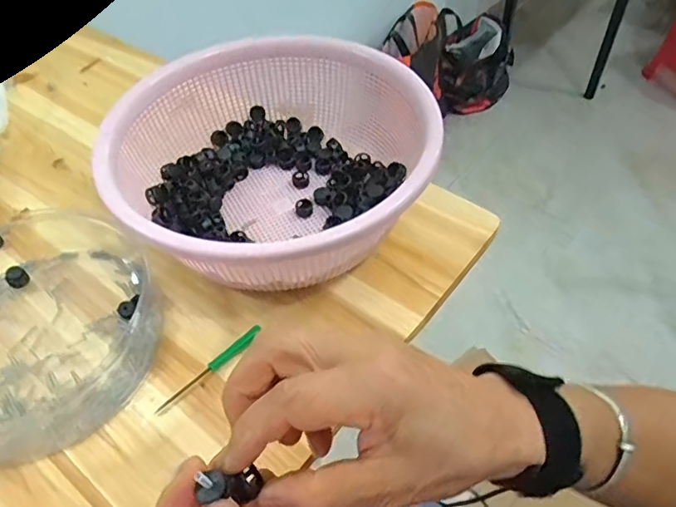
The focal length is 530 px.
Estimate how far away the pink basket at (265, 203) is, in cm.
47.0
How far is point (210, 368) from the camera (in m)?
0.40
